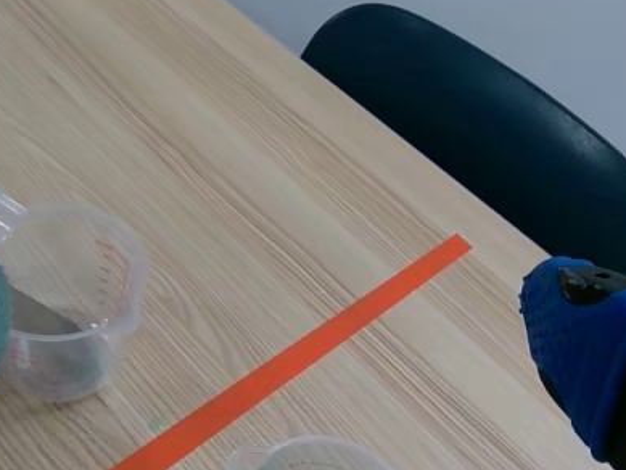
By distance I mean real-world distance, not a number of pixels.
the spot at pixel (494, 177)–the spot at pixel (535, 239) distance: 74 mm
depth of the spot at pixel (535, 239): 621 mm
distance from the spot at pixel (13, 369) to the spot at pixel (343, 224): 289 mm
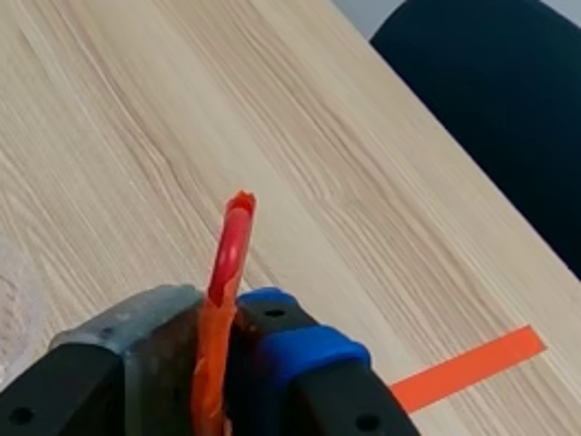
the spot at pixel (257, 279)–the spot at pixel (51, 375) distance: 422 mm
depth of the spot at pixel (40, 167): 534 mm
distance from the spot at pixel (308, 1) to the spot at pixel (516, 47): 178 mm
